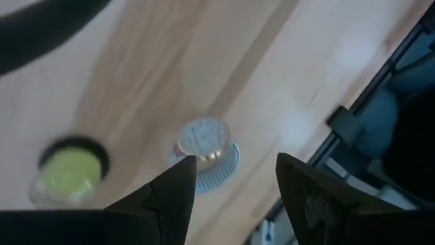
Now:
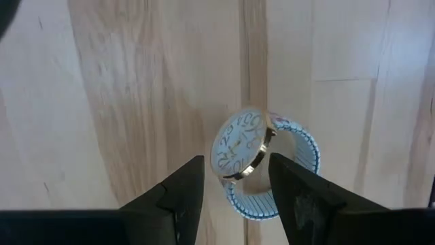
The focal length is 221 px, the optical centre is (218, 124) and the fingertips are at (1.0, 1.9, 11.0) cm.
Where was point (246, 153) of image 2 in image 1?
[207, 147]
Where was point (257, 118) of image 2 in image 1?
[222, 130]
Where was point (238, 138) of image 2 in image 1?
[204, 135]
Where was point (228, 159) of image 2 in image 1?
[191, 143]
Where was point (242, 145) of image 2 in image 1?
[206, 141]
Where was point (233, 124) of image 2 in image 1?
[203, 123]
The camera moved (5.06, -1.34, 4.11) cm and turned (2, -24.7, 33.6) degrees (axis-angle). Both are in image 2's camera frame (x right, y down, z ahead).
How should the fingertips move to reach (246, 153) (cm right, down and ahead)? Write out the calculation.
In image 1: (207, 147)
Lens distortion: small
With the camera's turn undone = (207, 147) rotated by (-2, 24.7, -33.6) degrees = (320, 130)
Parallax in x = 320 - 246 = 74 px
Pixels from centre = 320 - 218 = 102 px
Depth = (focal length * move right - pixels from centre * move ahead) / parallax = (221 * 5.06 - 102 * 4.11) / 74 = (1118.26 - 419.22) / 74 = 699.04 / 74 = 9.4 cm
Right of the camera = (x - centre x) * depth / focal length = (246 - 218) * 9.4 / 221 = 1.2 cm
Down from the camera = (y - centre y) * depth / focal length = (153 - 124) * 9.4 / 221 = 1.2 cm
From the fingertips = (right, down, depth) - fingertips = (1.2, 1.2, 9.4) - (1.0, 1.9, 11.0) = (0.2, -0.7, -1.6) cm
Would the fingertips close on that exact spot? maybe
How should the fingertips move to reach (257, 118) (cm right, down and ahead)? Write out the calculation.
In image 1: (222, 130)
Lens distortion: small
With the camera's turn undone = (222, 130) rotated by (-2, 24.7, -33.6) degrees = (324, 105)
Parallax in x = 324 - 257 = 67 px
Pixels from centre = 324 - 218 = 106 px
Depth = (focal length * move right - pixels from centre * move ahead) / parallax = (221 * 5.06 - 106 * 4.11) / 67 = (1118.26 - 435.66) / 67 = 682.6 / 67 = 10.2 cm
Right of the camera = (x - centre x) * depth / focal length = (257 - 218) * 10.2 / 221 = 1.8 cm
Down from the camera = (y - centre y) * depth / focal length = (118 - 124) * 10.2 / 221 = -0.3 cm
From the fingertips = (right, down, depth) - fingertips = (1.8, -0.3, 10.2) - (1.0, 1.9, 11.0) = (0.8, -2.2, -0.8) cm
Would the fingertips close on that exact spot? no
